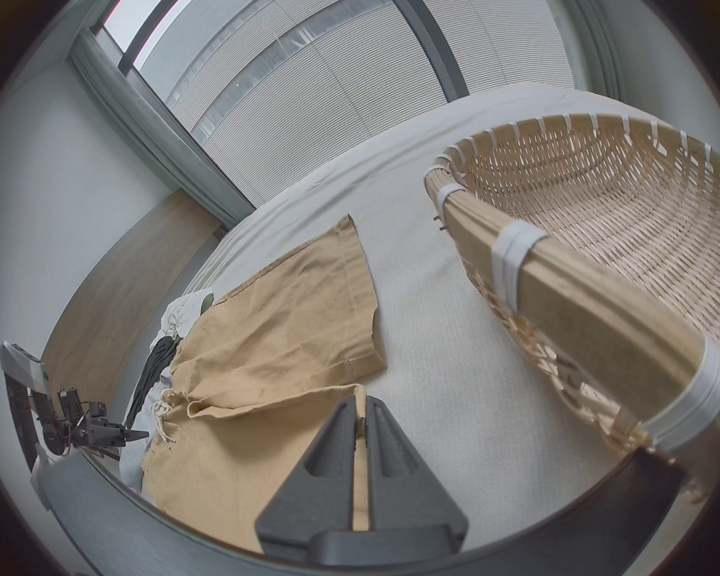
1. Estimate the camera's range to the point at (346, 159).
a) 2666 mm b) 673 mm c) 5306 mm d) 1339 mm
b) 673 mm
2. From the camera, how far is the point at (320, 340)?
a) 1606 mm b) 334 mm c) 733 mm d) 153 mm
d) 153 mm
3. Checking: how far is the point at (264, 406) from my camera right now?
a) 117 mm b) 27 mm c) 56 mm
a) 117 mm
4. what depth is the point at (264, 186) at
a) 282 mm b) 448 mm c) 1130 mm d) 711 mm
c) 1130 mm
